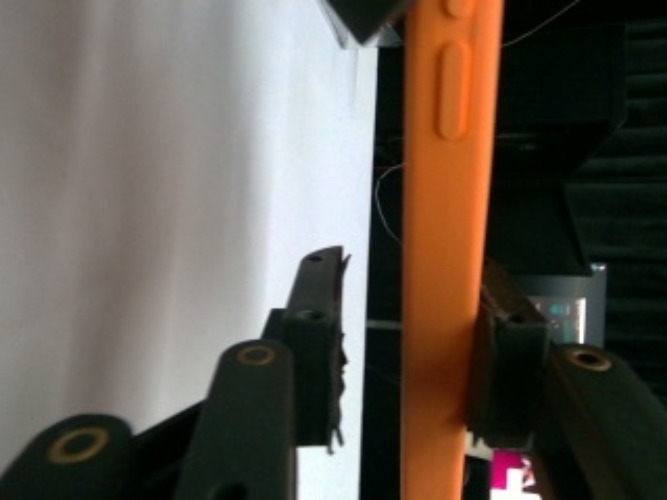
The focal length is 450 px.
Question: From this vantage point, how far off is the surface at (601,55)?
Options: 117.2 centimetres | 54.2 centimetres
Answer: 117.2 centimetres

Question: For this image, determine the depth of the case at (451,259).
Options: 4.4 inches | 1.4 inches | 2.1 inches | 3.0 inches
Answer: 3.0 inches

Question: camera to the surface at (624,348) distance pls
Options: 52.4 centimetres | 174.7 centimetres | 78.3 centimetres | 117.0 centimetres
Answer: 174.7 centimetres

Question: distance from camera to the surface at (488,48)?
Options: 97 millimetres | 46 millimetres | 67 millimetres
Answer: 67 millimetres

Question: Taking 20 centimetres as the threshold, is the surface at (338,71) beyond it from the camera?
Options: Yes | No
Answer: Yes

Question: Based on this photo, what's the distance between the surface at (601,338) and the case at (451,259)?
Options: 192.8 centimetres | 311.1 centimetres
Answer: 192.8 centimetres

